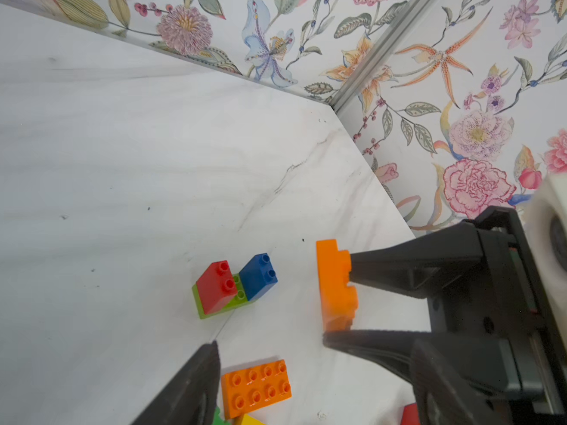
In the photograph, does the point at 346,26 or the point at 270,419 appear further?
the point at 346,26

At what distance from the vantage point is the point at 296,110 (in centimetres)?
65.4

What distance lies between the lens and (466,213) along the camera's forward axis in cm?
63.3

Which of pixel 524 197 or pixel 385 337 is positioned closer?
pixel 385 337

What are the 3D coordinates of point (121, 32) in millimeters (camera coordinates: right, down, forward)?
(-250, -264, 471)

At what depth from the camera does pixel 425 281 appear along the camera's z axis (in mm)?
147

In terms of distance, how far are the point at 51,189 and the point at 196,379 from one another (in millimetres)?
275

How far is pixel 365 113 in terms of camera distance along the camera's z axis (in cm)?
80.3

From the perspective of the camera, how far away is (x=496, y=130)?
576mm

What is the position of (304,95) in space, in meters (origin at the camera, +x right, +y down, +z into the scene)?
(0.060, -0.300, 0.775)

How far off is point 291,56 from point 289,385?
0.61m

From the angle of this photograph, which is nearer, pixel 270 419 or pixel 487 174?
pixel 270 419

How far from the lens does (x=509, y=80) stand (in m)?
0.55

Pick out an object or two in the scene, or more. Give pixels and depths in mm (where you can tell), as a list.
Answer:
- blue brick (258, 275): 300 mm
- green brick (240, 297)
- red brick (216, 286): 267 mm

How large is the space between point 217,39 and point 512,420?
2.022 feet

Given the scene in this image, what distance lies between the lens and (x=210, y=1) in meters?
0.48

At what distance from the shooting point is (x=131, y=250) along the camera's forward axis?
29.0 cm

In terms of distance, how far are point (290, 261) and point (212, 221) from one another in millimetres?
112
